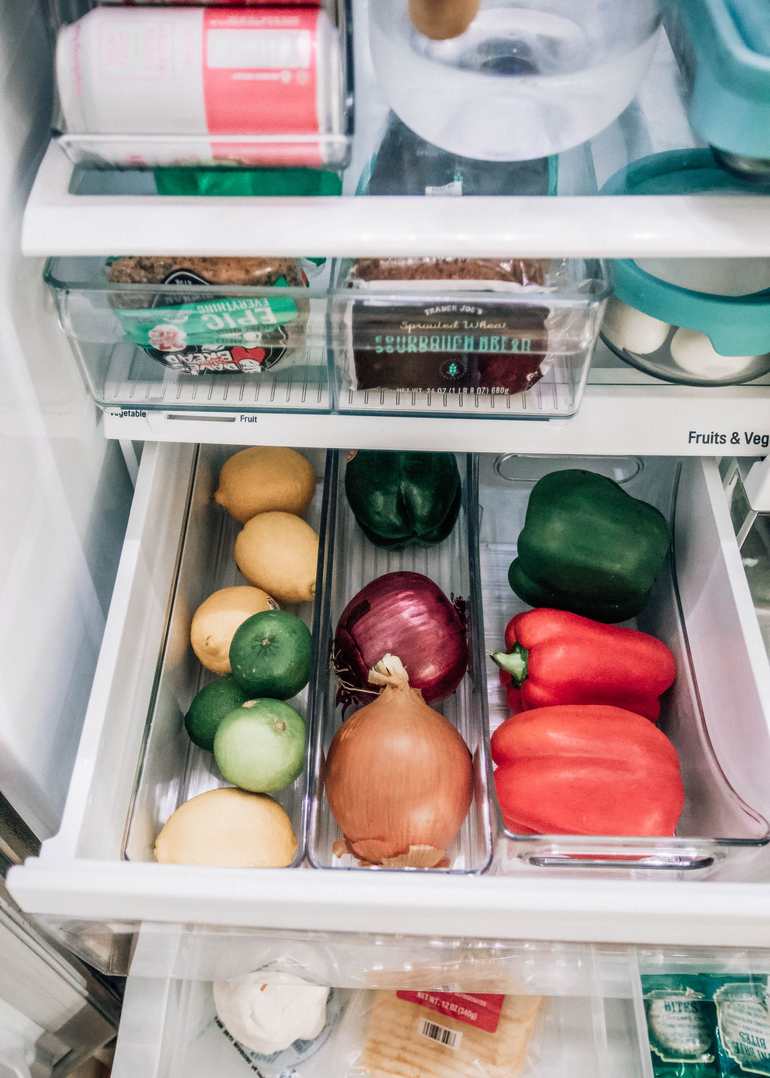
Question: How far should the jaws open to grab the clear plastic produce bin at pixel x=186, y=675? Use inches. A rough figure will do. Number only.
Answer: 4

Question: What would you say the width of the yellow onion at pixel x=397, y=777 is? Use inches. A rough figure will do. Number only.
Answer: 3

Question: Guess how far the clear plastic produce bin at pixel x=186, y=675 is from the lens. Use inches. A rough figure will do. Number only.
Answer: 31

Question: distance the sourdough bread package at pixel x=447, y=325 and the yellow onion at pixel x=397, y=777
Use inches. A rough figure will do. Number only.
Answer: 10

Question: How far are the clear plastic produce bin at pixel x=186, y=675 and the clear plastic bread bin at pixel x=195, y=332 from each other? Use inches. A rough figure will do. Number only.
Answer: 11

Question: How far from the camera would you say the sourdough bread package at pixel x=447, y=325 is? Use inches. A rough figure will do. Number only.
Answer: 24

